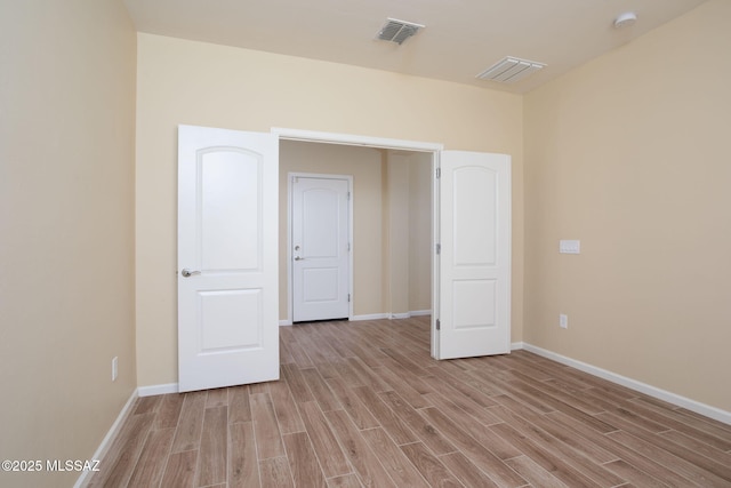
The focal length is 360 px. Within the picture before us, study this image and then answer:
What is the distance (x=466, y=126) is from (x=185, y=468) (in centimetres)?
374

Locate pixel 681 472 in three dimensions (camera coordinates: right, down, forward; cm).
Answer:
(165, 119, 186)

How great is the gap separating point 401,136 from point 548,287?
7.16 ft

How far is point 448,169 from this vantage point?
3605 mm

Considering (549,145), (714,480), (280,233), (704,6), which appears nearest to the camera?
(714,480)

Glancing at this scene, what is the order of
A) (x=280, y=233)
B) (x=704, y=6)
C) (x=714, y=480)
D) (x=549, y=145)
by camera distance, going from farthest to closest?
(x=280, y=233), (x=549, y=145), (x=704, y=6), (x=714, y=480)

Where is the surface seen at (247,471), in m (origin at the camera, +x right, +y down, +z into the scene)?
(-0.62, 1.18, 1.86)

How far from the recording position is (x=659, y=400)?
2.70 m

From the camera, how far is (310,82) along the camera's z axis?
129 inches

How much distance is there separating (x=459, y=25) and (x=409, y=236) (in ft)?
11.6

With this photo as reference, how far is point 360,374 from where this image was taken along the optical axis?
3262mm

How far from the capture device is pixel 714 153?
2.44 m

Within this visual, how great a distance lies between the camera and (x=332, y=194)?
5.49 metres

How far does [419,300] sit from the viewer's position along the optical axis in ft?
19.6

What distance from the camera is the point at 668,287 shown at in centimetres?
269

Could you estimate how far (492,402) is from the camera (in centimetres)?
267

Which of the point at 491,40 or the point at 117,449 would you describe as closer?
the point at 117,449

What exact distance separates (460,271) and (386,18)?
7.65ft

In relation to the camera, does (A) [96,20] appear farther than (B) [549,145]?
No

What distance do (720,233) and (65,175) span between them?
3828 mm

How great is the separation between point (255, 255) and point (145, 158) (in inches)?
44.6

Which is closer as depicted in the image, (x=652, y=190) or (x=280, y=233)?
(x=652, y=190)

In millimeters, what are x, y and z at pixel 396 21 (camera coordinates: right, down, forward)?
(235, -1666, 2670)
